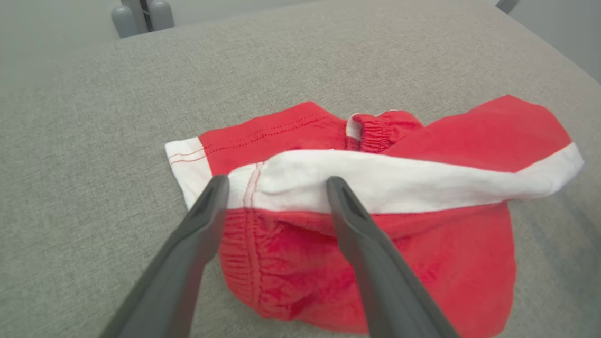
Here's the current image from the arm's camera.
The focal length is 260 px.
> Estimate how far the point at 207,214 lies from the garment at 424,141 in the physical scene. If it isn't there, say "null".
~14.1 centimeters
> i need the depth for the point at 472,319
Close to 14.2 centimeters.
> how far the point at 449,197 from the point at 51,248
I get 21.5 centimeters.
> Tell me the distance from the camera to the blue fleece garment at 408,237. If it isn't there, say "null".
null
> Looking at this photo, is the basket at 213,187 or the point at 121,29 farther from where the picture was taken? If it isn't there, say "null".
null
